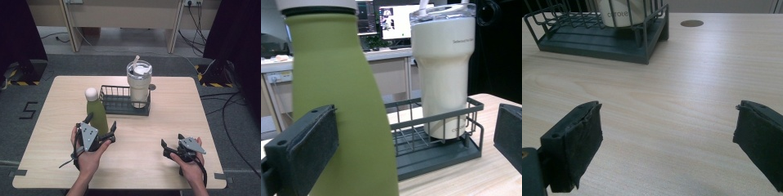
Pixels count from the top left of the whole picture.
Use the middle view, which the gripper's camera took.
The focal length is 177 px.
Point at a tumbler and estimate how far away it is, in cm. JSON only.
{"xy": [443, 69], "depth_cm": 26.3}
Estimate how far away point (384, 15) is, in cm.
185.3
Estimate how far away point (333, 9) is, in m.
0.099
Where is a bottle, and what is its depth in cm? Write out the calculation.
Location: (342, 102)
Endpoints: (293, 107), (378, 88)
Apparent size = sqrt((378 - 293)^2 + (107 - 88)^2) = 87 px
True size: about 5.2 cm
Depth = focal length * true size / apparent size = 177 * 5.2 / 87 = 10.6 cm
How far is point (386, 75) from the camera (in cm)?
165.9
